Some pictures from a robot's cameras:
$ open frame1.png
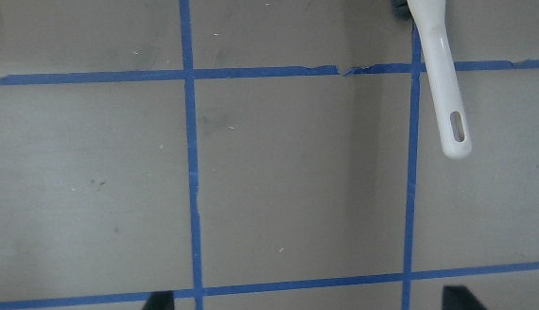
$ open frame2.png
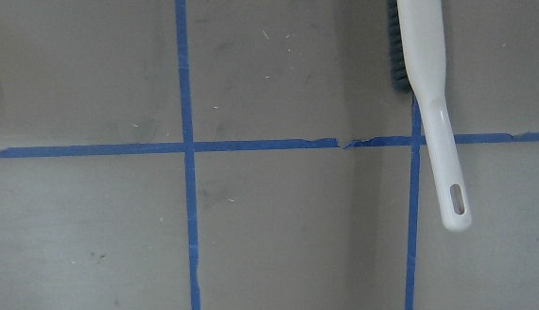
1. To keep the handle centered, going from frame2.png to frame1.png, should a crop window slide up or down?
up
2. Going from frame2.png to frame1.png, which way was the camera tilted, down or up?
down
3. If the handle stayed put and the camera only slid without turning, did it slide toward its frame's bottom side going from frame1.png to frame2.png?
no
